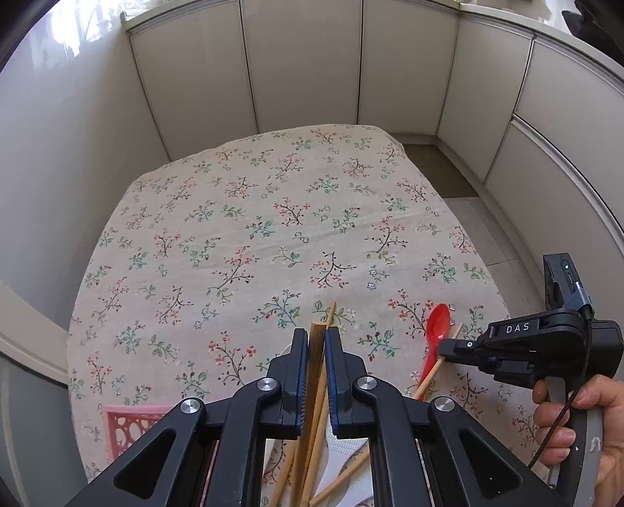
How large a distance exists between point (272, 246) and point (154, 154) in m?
0.82

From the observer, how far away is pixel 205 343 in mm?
245

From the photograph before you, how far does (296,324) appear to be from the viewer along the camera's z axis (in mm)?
259

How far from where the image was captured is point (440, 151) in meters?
1.06

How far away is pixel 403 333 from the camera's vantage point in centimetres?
24.7

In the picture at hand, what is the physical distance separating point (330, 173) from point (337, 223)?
115mm

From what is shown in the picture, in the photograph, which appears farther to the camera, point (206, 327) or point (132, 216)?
point (132, 216)

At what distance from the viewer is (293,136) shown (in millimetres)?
479

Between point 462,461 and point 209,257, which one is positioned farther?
point 209,257

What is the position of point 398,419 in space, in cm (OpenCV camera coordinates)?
(2.5, 4.7, 5.7)

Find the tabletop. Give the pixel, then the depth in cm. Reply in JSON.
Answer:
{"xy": [276, 213], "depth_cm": 36.3}

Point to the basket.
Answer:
(125, 425)

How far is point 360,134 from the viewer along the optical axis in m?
0.49

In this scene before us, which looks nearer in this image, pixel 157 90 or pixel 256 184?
pixel 256 184

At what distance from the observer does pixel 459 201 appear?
0.84m

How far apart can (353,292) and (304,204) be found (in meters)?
0.16

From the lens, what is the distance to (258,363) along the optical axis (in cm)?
23.4

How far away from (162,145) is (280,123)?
19.79 inches

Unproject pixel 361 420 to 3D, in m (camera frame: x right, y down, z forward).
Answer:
(0.015, 0.051, 0.064)

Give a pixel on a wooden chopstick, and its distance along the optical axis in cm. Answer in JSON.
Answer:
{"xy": [315, 351], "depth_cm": 11.4}
